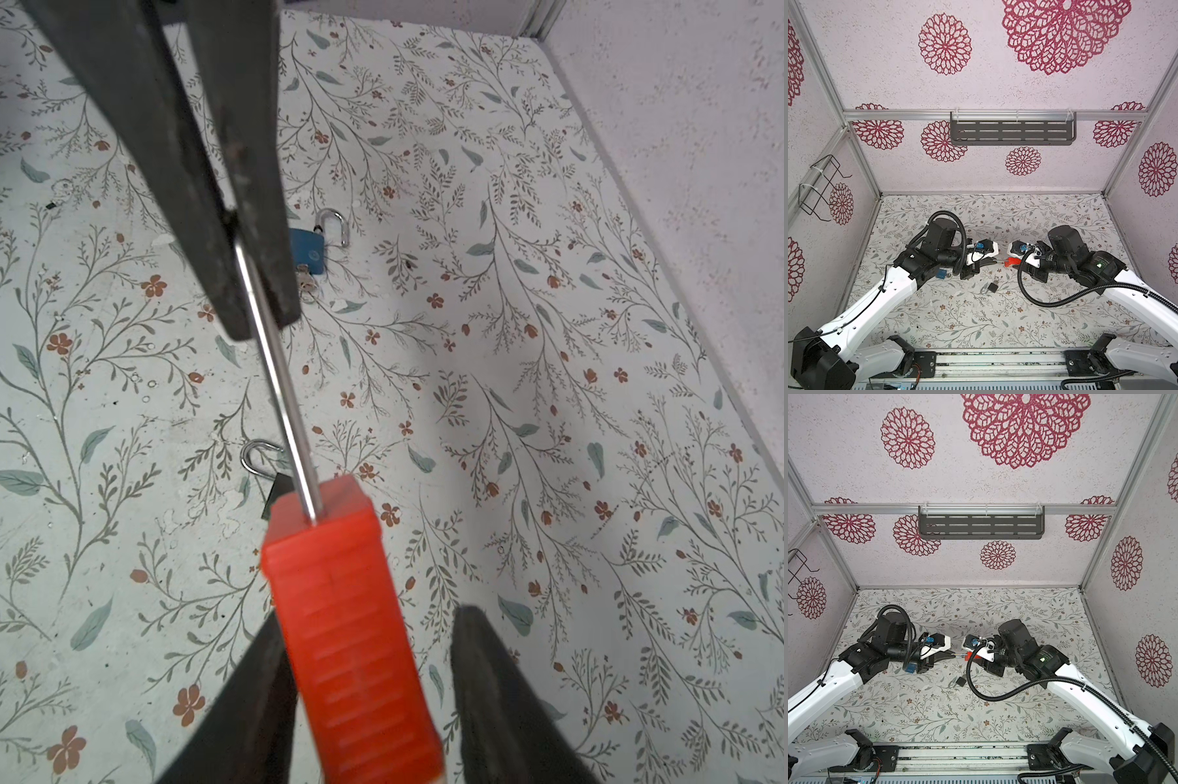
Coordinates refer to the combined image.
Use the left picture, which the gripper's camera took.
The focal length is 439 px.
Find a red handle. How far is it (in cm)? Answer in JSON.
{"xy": [351, 610], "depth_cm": 7.2}
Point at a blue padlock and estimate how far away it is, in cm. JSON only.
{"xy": [308, 245], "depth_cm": 39.5}
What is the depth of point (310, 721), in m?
0.070
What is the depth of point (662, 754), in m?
0.332
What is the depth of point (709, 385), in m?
0.495
